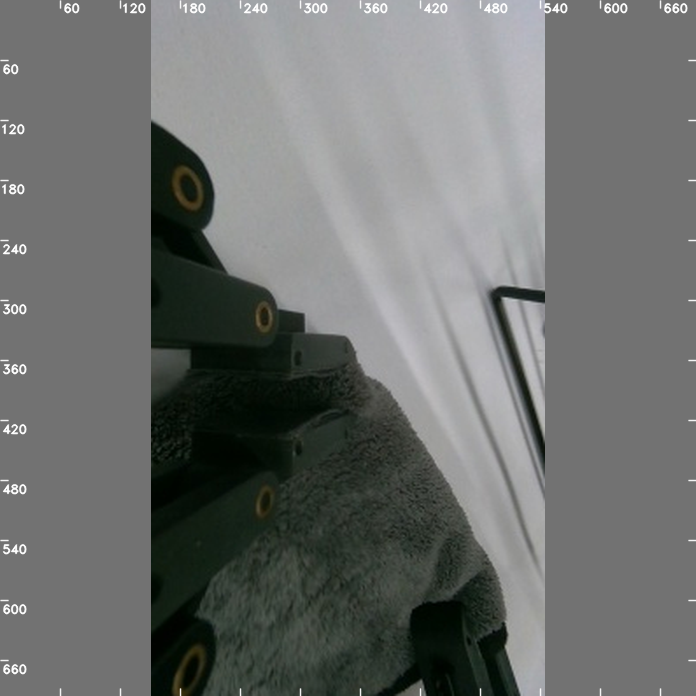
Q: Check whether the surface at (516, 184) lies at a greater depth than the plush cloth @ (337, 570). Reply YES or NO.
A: YES
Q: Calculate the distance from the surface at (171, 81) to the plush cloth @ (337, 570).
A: Around 14 centimetres
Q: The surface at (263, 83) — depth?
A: Around 10 centimetres
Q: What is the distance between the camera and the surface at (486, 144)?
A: Around 14 centimetres
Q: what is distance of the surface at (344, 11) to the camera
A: Around 10 centimetres
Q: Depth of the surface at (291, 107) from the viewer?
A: Around 11 centimetres
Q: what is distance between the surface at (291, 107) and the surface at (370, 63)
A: Around 3 centimetres
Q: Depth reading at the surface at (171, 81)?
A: Around 9 centimetres
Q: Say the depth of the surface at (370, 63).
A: Around 11 centimetres
